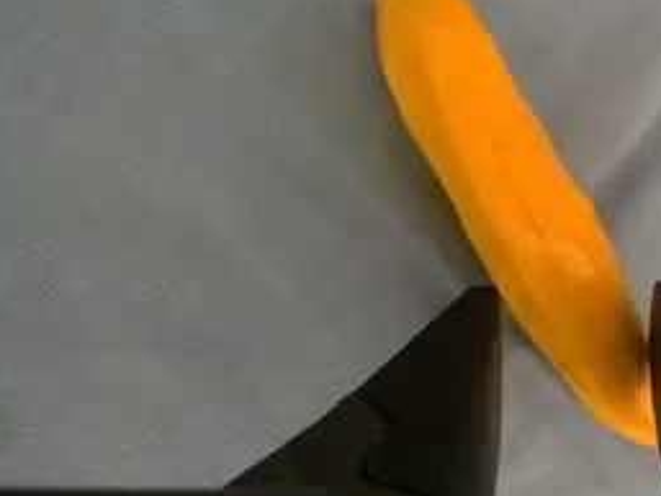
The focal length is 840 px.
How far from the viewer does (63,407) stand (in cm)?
10.7

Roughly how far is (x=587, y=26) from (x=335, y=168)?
0.041m

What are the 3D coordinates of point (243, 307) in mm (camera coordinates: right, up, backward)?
(-10, -7, -109)

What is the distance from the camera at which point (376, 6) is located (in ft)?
0.350

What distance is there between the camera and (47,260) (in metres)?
0.105

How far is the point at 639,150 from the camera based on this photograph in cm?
11.6

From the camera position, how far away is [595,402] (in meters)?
0.079

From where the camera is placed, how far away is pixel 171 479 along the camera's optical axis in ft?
0.363

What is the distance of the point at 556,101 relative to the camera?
0.371 ft

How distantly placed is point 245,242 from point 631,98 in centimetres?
5.8

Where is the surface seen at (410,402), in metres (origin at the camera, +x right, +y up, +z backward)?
(0.007, -0.013, -0.071)

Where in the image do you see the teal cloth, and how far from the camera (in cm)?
[37, 42], 10.2 cm

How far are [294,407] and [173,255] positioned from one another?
25mm

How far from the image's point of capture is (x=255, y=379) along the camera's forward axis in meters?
0.110
